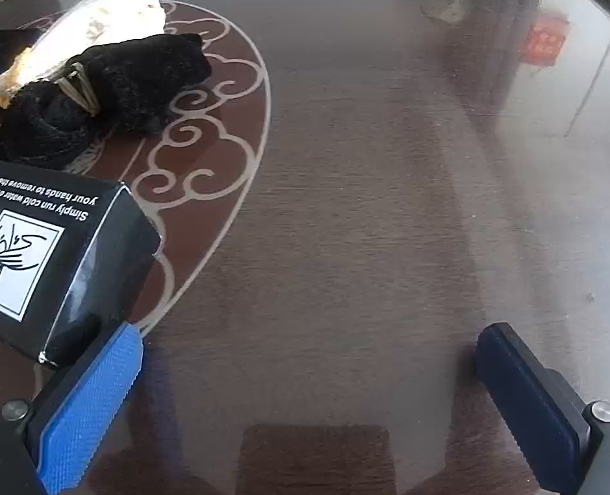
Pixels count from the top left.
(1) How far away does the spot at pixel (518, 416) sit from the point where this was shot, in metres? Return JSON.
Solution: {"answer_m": 0.084}
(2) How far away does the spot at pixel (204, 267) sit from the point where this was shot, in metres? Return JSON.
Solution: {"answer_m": 0.135}
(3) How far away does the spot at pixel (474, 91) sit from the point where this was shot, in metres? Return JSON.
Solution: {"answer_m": 0.182}
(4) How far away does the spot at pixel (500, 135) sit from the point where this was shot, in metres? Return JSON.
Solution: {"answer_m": 0.165}
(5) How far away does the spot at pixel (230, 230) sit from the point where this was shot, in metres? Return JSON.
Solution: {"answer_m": 0.143}
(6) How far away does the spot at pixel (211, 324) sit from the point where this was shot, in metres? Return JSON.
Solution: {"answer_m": 0.125}
